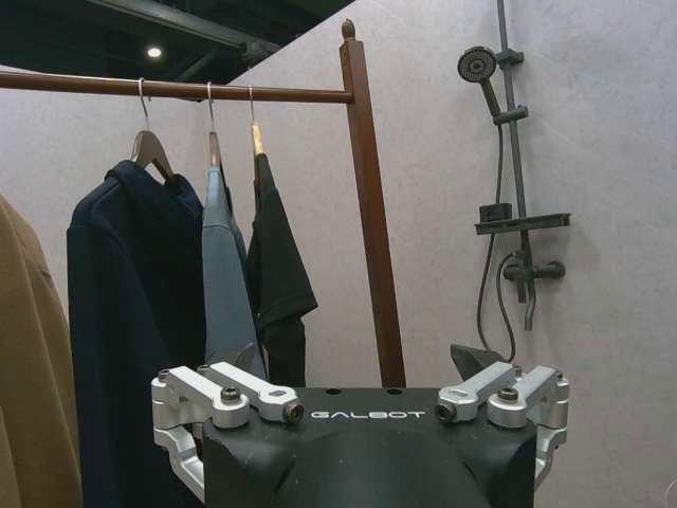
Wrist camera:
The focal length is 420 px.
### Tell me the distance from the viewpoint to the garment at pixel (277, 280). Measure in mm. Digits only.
496

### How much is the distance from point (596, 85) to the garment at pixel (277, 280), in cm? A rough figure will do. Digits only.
126

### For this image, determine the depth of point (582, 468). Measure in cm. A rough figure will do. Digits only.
137

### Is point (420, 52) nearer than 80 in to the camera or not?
Yes.

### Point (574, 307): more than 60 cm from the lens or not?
Yes.

